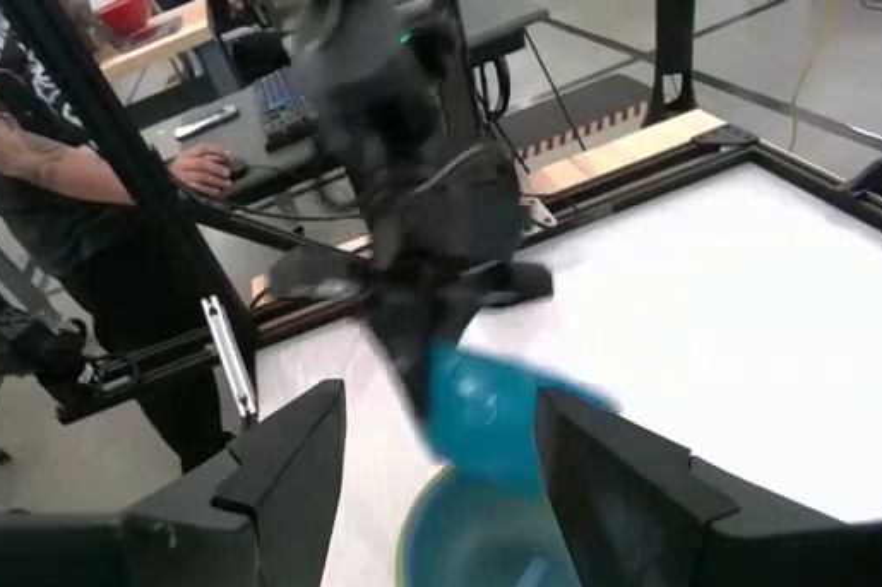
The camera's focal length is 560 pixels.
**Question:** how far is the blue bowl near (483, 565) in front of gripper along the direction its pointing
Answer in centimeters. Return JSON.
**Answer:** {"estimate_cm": 22.9}

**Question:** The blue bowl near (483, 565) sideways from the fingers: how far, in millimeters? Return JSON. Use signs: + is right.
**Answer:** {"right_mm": 62}

